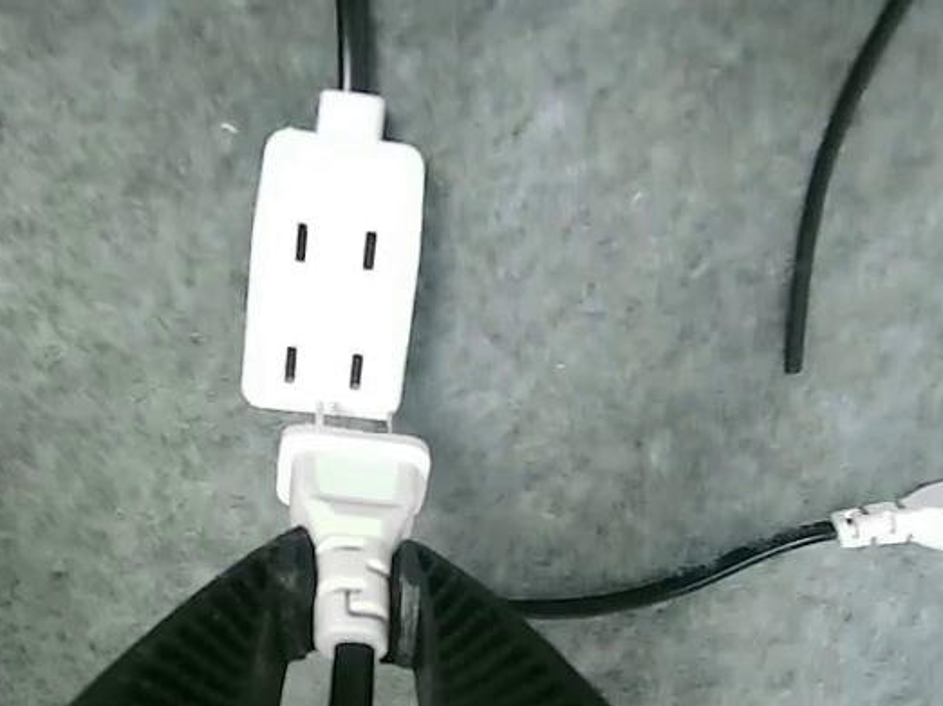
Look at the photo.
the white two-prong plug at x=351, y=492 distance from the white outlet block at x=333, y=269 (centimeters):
4
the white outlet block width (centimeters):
3
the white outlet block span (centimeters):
6
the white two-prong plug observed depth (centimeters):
14
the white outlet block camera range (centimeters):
14
